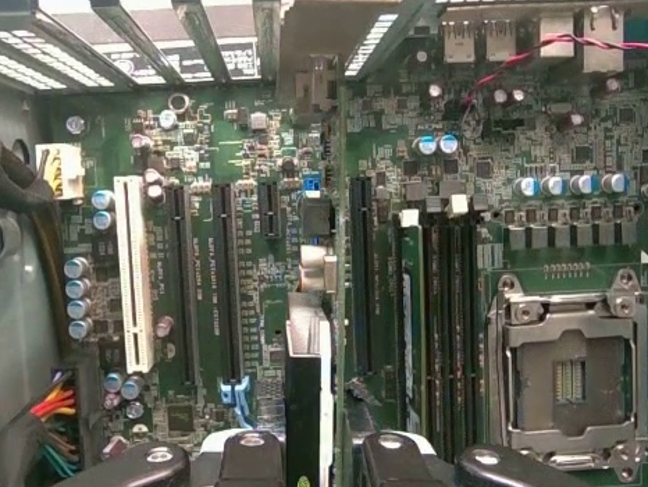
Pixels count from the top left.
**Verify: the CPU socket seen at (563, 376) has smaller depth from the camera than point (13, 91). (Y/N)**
N.

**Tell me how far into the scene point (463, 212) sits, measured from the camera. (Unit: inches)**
9.3

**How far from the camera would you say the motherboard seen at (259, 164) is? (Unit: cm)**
24.5

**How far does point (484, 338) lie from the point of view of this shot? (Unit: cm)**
25.9

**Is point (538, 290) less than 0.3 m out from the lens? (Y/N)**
Y.

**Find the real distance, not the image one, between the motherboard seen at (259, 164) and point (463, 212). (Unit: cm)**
9.1

